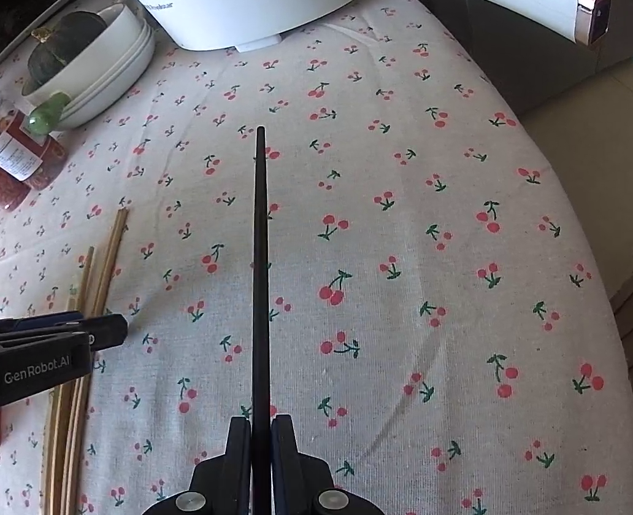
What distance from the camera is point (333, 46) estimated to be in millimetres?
276

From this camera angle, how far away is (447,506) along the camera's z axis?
0.390ft

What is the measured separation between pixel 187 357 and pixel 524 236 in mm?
181

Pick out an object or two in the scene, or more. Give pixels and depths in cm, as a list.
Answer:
- black chopstick [260,267]: 14.9 cm

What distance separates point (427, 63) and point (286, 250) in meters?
0.17

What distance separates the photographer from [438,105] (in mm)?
219

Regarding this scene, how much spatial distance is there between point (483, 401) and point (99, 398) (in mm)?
206

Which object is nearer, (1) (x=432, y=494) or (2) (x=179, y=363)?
(1) (x=432, y=494)

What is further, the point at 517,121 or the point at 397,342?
the point at 517,121

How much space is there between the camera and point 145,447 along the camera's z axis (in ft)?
0.54

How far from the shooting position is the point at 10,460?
18.3 centimetres

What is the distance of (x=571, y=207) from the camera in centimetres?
16.9

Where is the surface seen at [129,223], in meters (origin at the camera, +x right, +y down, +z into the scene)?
(-0.131, -0.028, 0.246)

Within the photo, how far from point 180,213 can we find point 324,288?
0.12 metres

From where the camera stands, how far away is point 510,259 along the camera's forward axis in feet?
0.53

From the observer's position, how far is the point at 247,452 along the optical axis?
0.09 meters

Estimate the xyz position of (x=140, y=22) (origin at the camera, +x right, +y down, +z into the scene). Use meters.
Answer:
(-0.171, -0.264, 0.318)

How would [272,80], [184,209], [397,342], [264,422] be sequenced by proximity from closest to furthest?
[264,422]
[397,342]
[184,209]
[272,80]
